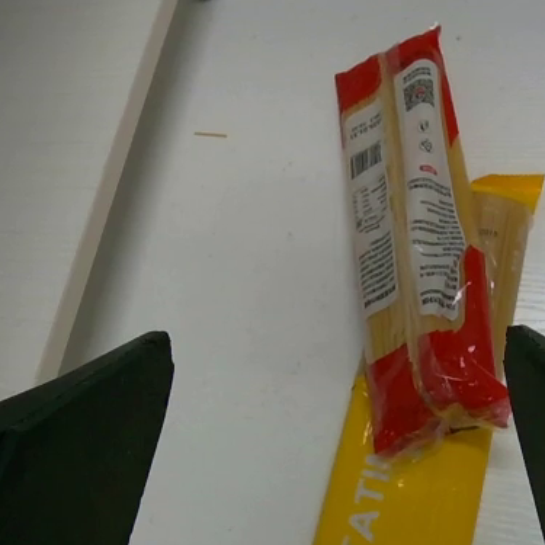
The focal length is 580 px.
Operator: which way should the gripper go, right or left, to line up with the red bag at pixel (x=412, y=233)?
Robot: right
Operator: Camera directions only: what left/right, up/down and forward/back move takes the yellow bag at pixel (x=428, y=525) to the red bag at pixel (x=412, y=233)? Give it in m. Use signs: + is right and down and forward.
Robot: -0.008, -0.160, 0.011
